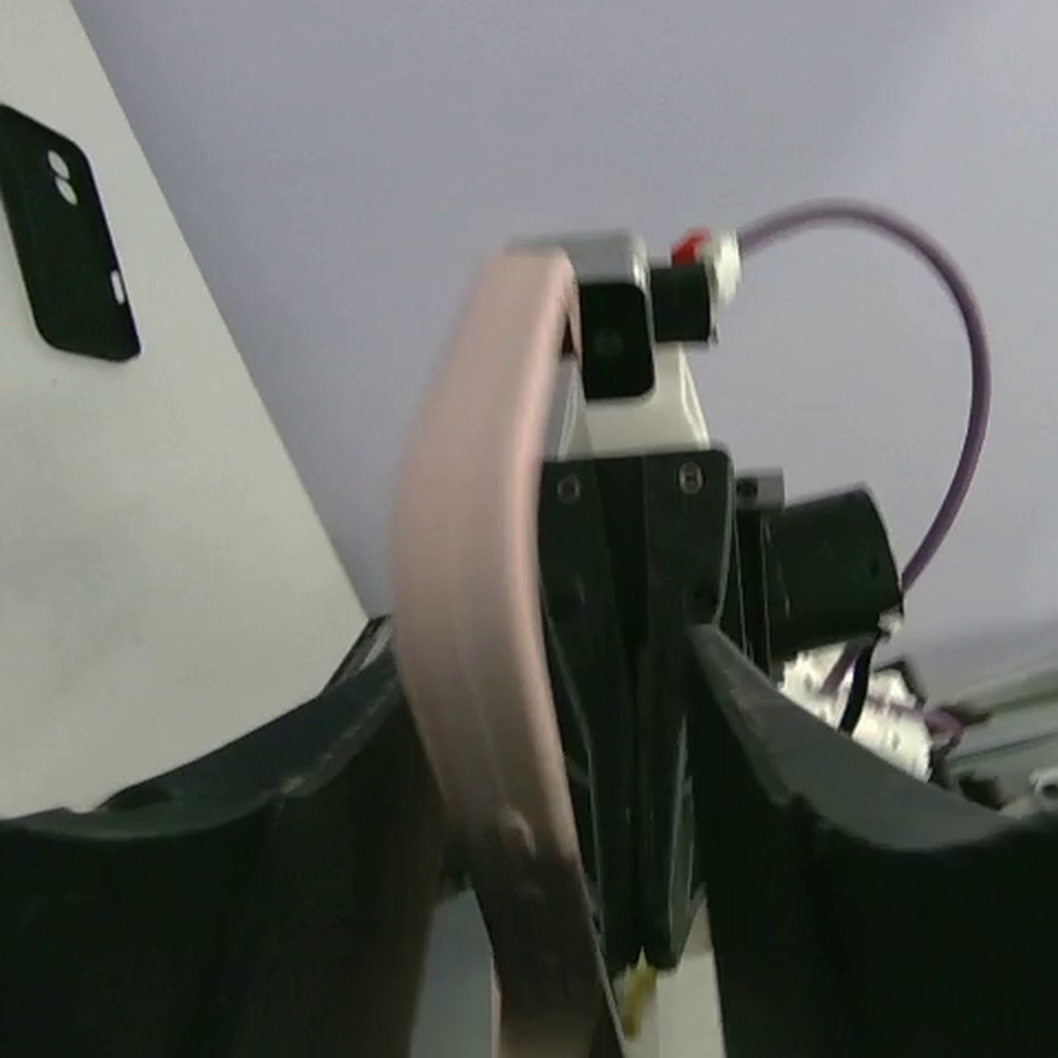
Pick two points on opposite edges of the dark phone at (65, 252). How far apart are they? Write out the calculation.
Actual size: about 15.4 cm
Edges: (28, 116), (94, 356)
Size in pixels = sqrt((94 - 28)^2 + (356 - 116)^2) = 249 px
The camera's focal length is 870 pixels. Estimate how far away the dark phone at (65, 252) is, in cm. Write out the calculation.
Depth = focal length * actual size / size in pixels = 870 * 15.4 / 249 = 53.8 cm
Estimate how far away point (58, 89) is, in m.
0.577
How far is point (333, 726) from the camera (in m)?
0.095
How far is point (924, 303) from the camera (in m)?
0.753
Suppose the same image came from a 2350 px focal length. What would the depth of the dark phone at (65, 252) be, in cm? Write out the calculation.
Depth = focal length * actual size / size in pixels = 2350 * 15.4 / 249 = 145.3 cm
